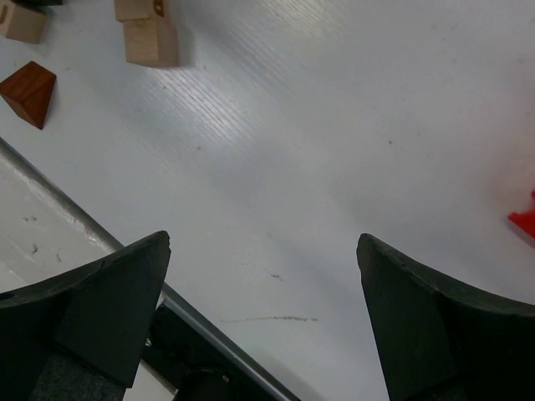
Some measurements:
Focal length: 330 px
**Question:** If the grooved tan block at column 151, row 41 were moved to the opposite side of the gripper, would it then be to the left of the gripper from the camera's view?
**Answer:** no

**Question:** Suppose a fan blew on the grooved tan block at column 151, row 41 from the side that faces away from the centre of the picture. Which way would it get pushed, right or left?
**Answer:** right

